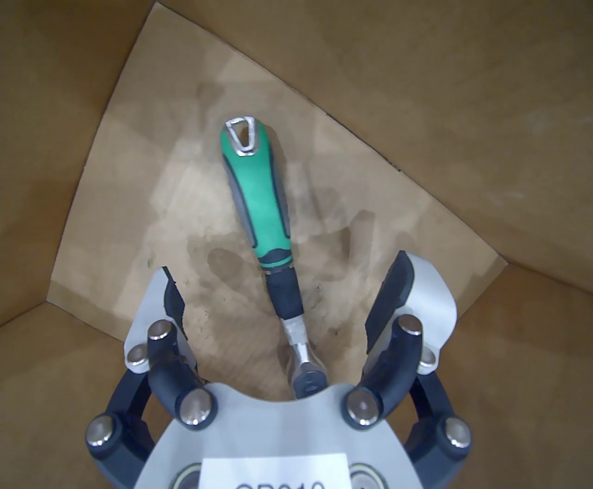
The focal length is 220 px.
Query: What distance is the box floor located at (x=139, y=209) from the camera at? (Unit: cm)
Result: 15.7
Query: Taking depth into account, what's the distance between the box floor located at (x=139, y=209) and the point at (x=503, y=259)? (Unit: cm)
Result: 27.2
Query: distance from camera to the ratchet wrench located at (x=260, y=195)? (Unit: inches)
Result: 4.9
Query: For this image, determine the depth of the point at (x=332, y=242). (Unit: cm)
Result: 15.8
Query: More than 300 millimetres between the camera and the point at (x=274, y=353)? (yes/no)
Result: No.
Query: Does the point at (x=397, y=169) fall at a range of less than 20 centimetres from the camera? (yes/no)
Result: Yes.
